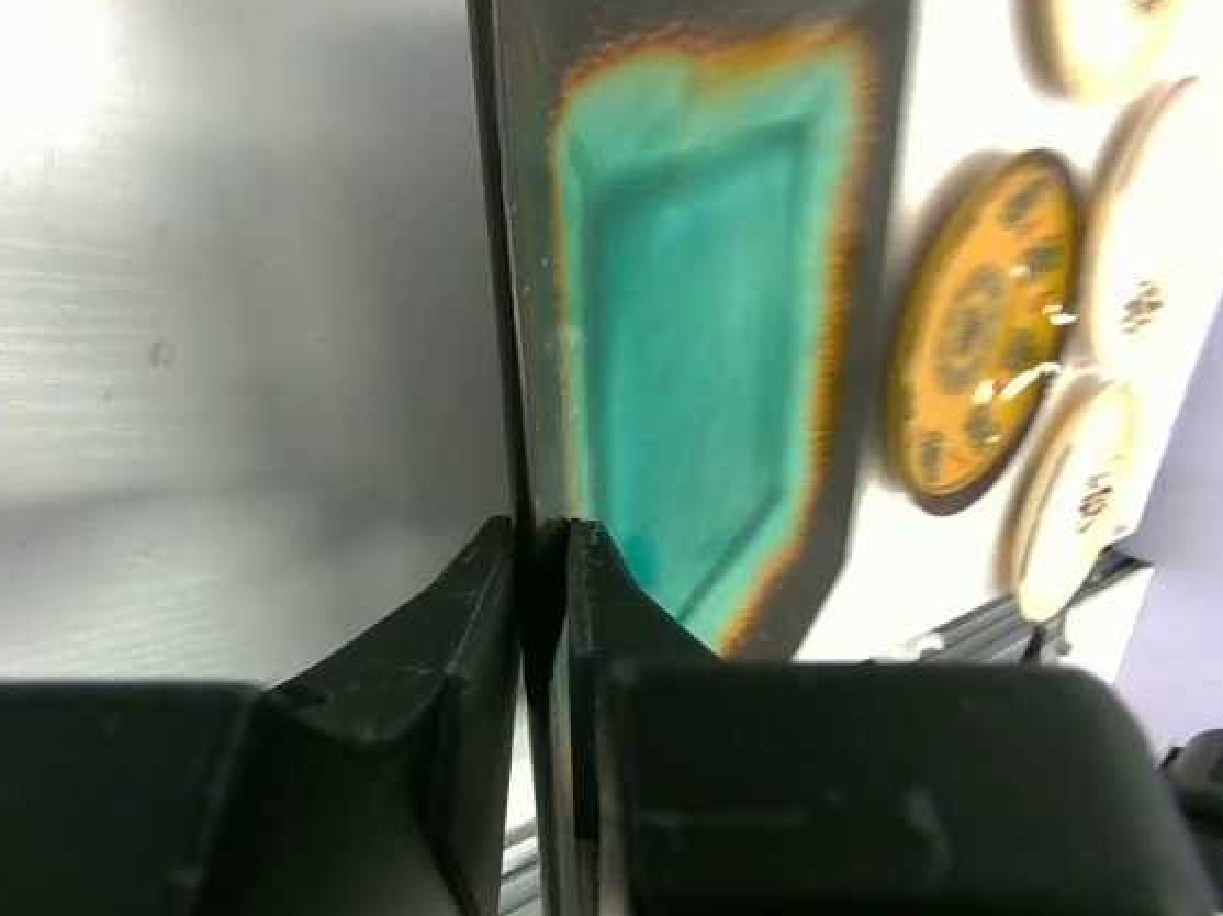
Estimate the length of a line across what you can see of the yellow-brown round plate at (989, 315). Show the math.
True span ≈ 15.2 cm
Edges: (918, 503), (1047, 152)
Span in the image = sqrt((1047 - 918)^2 + (503 - 152)^2) = 374 px
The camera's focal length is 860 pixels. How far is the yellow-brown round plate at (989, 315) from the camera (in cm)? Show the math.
Depth = focal length * true span / span in the image = 860 * 15.2 / 374 = 35.0 cm
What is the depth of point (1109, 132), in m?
0.390
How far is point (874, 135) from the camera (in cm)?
27.0
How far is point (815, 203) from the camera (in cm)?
25.6
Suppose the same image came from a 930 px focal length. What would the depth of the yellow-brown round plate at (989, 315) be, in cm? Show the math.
Depth = focal length * true span / span in the image = 930 * 15.2 / 374 = 37.8 cm
